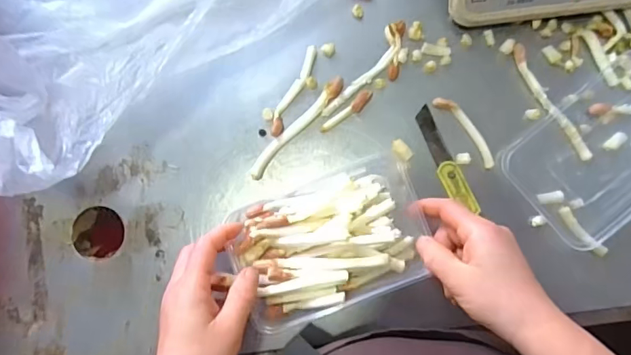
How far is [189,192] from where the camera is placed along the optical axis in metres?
0.45

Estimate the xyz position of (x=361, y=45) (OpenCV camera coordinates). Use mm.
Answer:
(45, -129, 460)

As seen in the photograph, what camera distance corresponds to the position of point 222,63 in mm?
456

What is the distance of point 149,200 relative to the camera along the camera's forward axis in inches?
17.76

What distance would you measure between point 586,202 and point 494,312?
0.545ft

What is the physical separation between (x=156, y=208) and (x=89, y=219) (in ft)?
0.24

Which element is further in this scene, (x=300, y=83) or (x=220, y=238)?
(x=300, y=83)

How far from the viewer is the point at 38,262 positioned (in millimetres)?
452

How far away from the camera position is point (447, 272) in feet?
1.16

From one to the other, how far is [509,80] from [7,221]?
50.5 cm

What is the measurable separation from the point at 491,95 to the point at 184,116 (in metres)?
0.29

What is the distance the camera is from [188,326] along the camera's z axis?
329mm

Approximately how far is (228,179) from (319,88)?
123 mm

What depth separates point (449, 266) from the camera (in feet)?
1.16

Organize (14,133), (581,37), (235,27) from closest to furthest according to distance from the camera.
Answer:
1. (14,133)
2. (235,27)
3. (581,37)

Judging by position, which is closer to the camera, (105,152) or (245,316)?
(245,316)

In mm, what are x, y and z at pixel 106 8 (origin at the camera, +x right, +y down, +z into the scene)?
(-198, -160, 446)

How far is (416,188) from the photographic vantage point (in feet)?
1.51

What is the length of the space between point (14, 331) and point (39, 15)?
30.0 cm

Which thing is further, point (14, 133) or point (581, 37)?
point (581, 37)

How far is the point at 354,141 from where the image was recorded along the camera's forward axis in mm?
452

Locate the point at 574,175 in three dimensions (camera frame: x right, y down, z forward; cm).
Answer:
(23.3, -0.2, 42.4)

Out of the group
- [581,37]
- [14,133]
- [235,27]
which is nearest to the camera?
[14,133]
